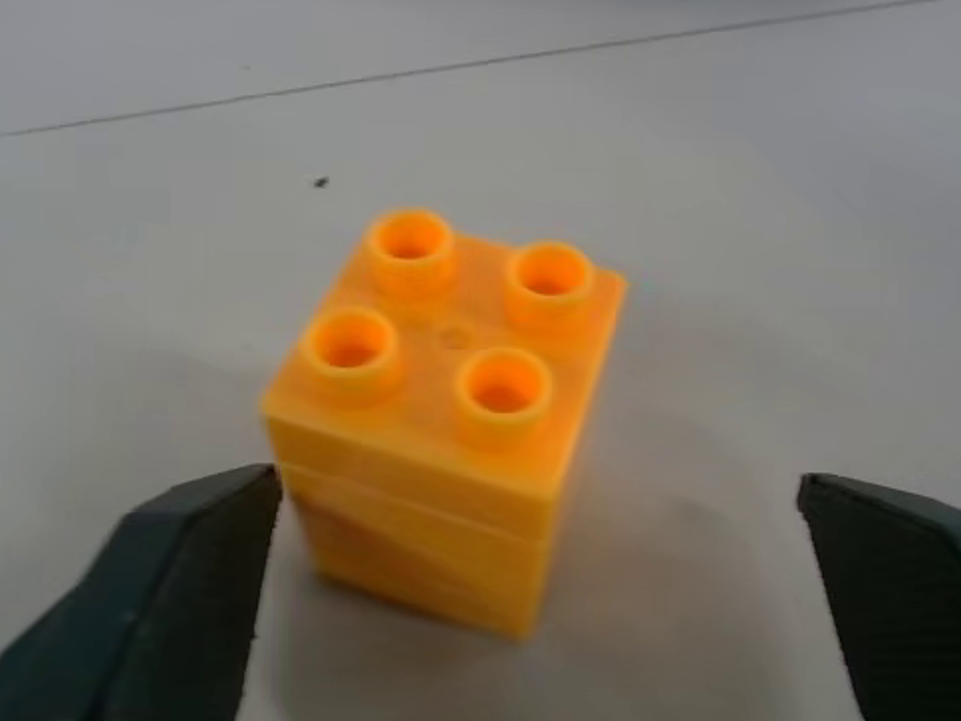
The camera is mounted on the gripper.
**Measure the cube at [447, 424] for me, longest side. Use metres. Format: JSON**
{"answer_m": 0.049}

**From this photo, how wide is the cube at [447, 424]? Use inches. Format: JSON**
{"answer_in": 1.3}

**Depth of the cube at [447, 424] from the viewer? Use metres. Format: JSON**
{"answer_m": 0.085}

